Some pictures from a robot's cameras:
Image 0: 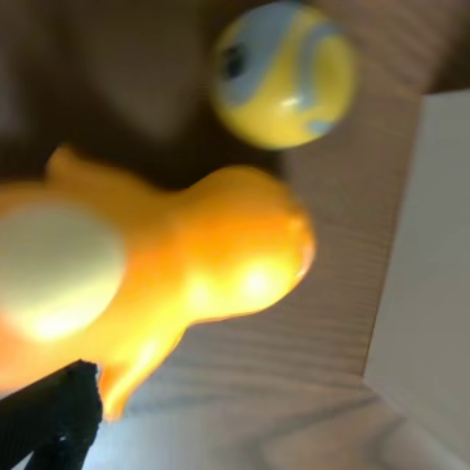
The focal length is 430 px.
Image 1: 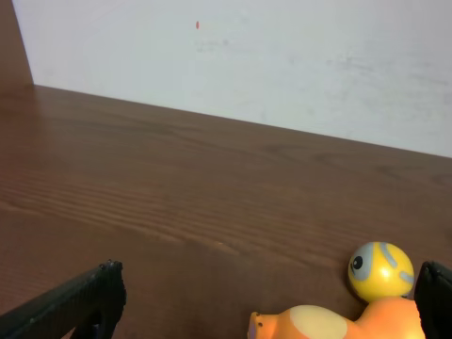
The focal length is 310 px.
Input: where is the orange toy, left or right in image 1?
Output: right
